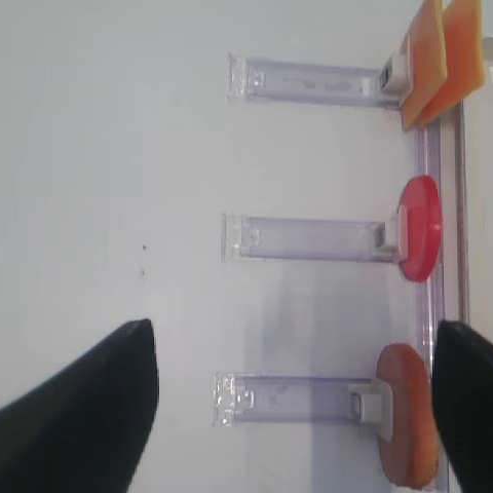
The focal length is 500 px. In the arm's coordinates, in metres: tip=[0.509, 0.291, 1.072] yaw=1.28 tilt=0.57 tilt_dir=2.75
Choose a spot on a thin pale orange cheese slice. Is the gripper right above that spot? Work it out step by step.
Thin pale orange cheese slice: pixel (462, 15)
Spot straight below the gripper: (266, 328)
Offset right in the image ≈ 0.146 m
Offset up in the image ≈ 0.231 m
Image right, in the arm's axes = (cos(yaw), sin(yaw)) = (cos(1.28), sin(1.28)) = (0.287, 0.958)
Image up, in the arm's axes = (-sin(yaw), cos(yaw)) = (-0.958, 0.287)
Move = offset right × image right + offset up × image up = 0.146 × (0.287, 0.958) + 0.231 × (-0.958, 0.287) = (-0.179, 0.206) m
New position = tip + move = (0.509, 0.291) + (-0.179, 0.206) = (0.330, 0.497) m
Distance to move = √((-0.179)² + 0.206²) = 0.273 m
Lined up (within 0.02 m)? 0.273 ≥ 0.02, so no
